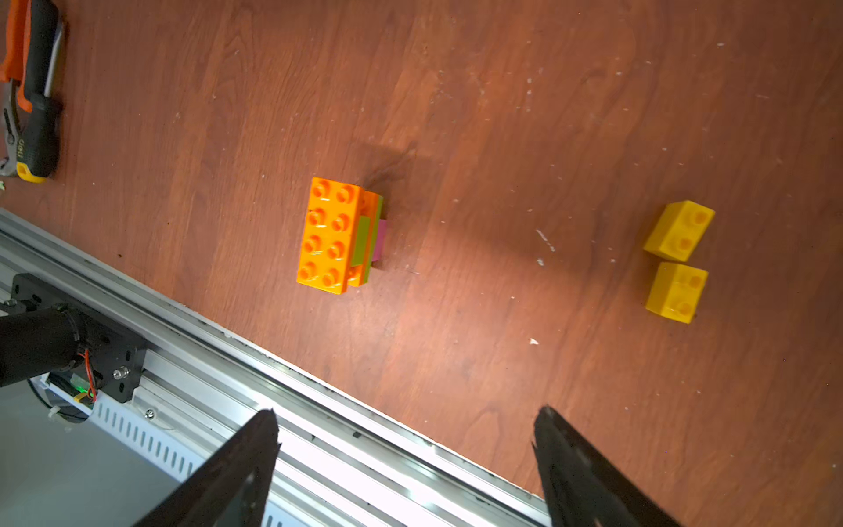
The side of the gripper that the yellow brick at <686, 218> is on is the right.
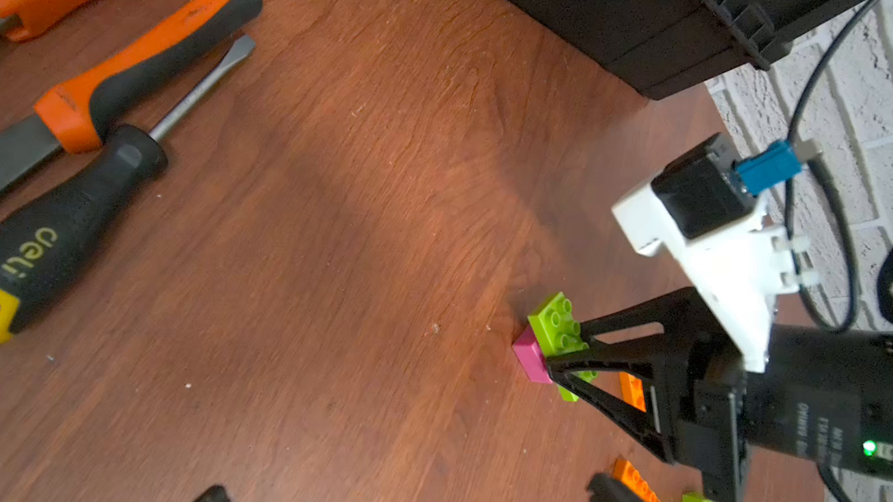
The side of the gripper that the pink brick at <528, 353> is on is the right.
